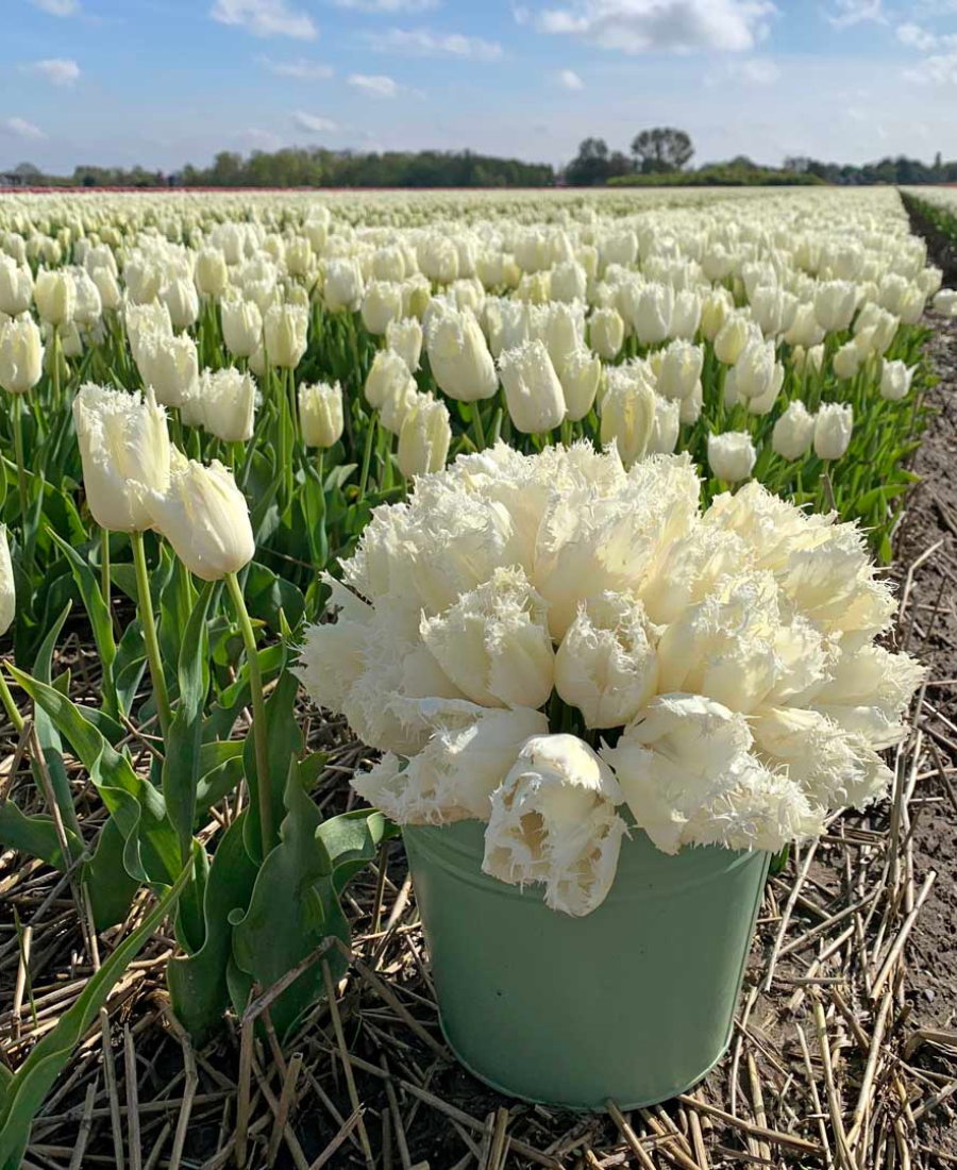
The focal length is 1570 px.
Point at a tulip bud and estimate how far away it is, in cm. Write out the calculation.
Location: (559, 821)
Opposite edges: (550, 735), (567, 913)
Span in the image = √((567 - 550)² + (913 - 735)²) = 179 px
Actual span ≈ 9.2 cm
Depth = focal length × actual span / span in the image = 1570 × 9.2 / 179 = 80.7 cm
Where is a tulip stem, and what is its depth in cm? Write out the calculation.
Location: (256, 714)
Opposite edges: (233, 573), (268, 854)
Span in the image = √((268 - 233)² + (854 - 573)²) = 283 px
Actual span ≈ 16.8 cm
Depth = focal length × actual span / span in the image = 1570 × 16.8 / 283 = 93.2 cm
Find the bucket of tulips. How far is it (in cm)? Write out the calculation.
Location: (604, 744)
Opposite edges: (581, 1103), (618, 457)
Span in the image = √((618 - 581)² + (1103 - 457)²) = 647 px
Actual span ≈ 35.9 cm
Depth = focal length × actual span / span in the image = 1570 × 35.9 / 647 = 87.1 cm
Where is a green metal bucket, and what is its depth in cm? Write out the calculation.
Location: (588, 969)
Opposite edges: (431, 958), (739, 980)
Span in the image = √((739 - 431)² + (980 - 958)²) = 309 px
Actual span ≈ 18.5 cm
Depth = focal length × actual span / span in the image = 1570 × 18.5 / 309 = 94.0 cm
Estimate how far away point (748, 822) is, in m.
0.814
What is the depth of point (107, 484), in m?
0.920
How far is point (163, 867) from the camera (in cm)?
101.1
